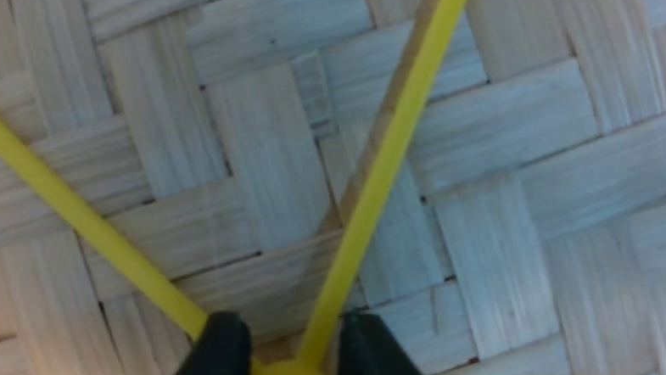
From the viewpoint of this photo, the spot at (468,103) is 4.7 inches away.
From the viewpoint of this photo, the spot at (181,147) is 4.5 inches away.
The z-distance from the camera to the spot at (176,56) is 4.6 inches.
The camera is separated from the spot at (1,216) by 4.7 inches.
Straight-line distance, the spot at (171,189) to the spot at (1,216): 1.1 inches.
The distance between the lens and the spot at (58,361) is 4.5 inches.
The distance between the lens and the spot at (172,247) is 4.5 inches.
